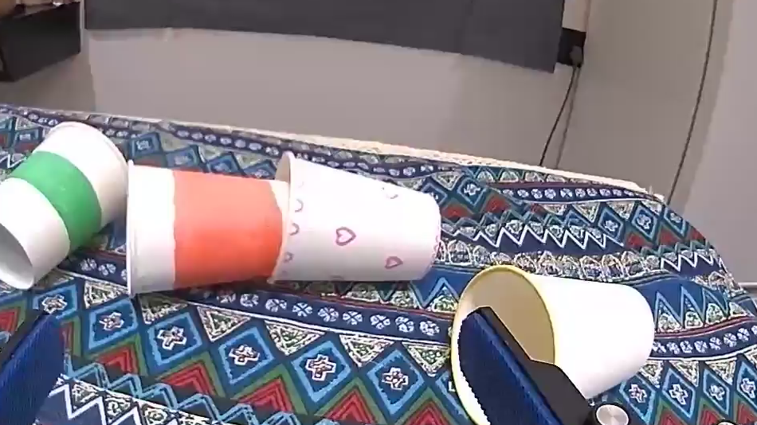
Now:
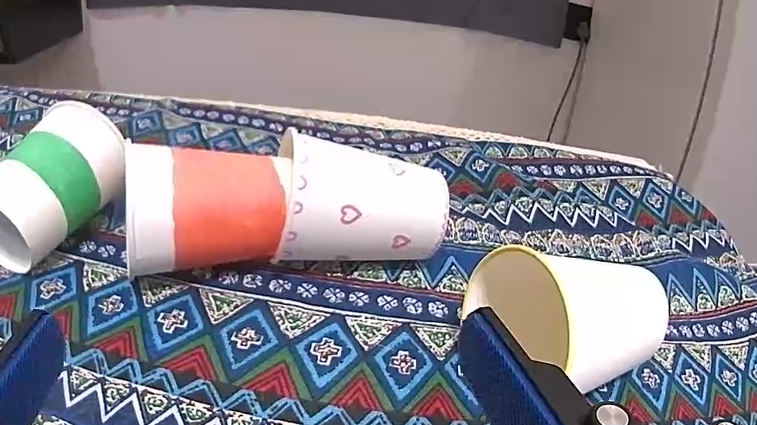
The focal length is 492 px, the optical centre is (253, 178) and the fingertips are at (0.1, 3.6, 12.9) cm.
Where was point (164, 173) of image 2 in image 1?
[165, 194]
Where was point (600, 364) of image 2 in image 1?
[586, 379]
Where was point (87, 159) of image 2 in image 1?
[89, 179]
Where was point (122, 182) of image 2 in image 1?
[123, 202]
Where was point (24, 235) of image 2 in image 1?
[27, 252]
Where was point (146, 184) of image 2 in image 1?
[147, 204]
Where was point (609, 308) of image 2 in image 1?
[595, 326]
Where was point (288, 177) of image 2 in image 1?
[285, 200]
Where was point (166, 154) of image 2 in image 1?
[167, 175]
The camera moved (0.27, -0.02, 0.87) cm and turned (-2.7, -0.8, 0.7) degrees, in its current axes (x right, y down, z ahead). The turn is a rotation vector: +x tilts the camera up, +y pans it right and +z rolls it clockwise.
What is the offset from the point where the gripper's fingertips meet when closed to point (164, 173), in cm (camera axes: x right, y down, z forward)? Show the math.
In image 1: (165, 194)
Lens distortion: small
With the camera's turn undone = (165, 194) rotated by (2.7, 0.8, -0.7) degrees = (172, 172)
Shift in x = 172 − 164 = 8 px, too small to triangulate
Depth ≈ 23.1 cm
Right of the camera = (x − centre x) × depth ÷ focal length = (164 − 253) × 23.1 ÷ 492 = -4.2 cm
Down from the camera = (y − centre y) × depth ÷ focal length = (173 − 178) × 23.1 ÷ 492 = -0.2 cm
From the fingertips = (right, down, depth) − fingertips = (-4.2, -0.2, 23.1) − (0.1, 3.6, 12.9) = (-4.3, -3.8, 10.2) cm
If I closed now, would that point be between the fingertips? no
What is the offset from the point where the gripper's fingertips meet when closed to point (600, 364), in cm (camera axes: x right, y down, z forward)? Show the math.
In image 1: (586, 379)
Lens distortion: too large to triangulate
Depth ≈ 14.7 cm
Right of the camera ≈ 13.7 cm
Down from the camera ≈ 7.3 cm
From the fingertips = (right, down, depth) − fingertips = (13.7, 7.3, 14.7) − (0.1, 3.6, 12.9) = (13.6, 3.7, 1.8) cm
If I closed now, would that point be between the fingertips? no
